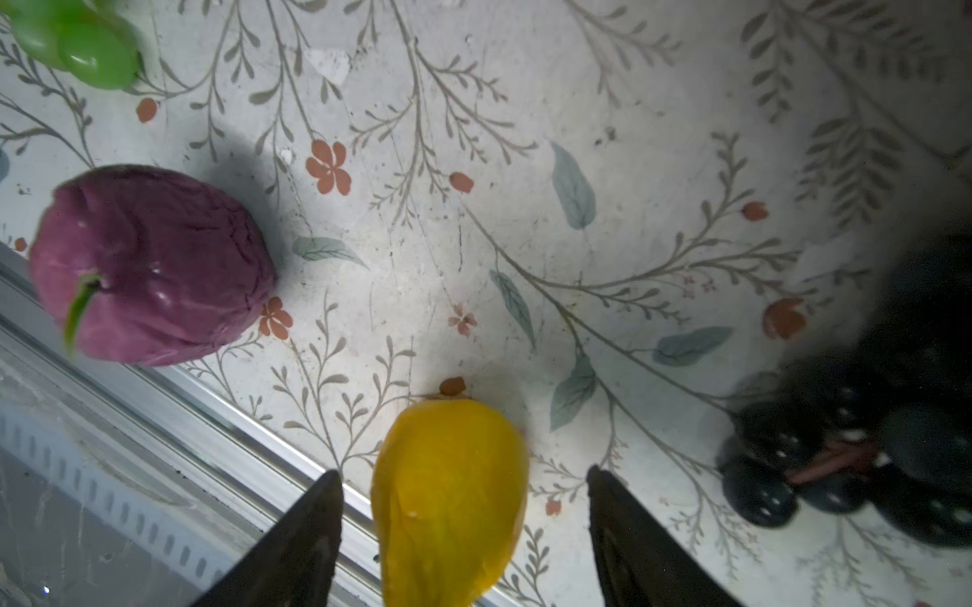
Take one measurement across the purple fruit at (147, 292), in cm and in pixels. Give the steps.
True span: about 5.5 cm
Opposite edges: (136, 364), (168, 169)
Span in pixels = sqrt((168 - 136)^2 + (364 - 169)^2) = 198 px
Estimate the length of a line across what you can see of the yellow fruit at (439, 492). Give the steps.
True span: about 4.7 cm
Opposite edges: (370, 492), (527, 492)
Span in pixels = 527 - 370 = 157 px
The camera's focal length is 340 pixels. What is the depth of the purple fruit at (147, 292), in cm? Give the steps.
Depth = focal length * true span / span in pixels = 340 * 5.5 / 198 = 9.4 cm
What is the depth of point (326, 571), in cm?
8.5
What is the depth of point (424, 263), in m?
0.12
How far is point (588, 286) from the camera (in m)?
0.12
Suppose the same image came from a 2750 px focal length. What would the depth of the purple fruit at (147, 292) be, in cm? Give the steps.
Depth = focal length * true span / span in pixels = 2750 * 5.5 / 198 = 76.4 cm
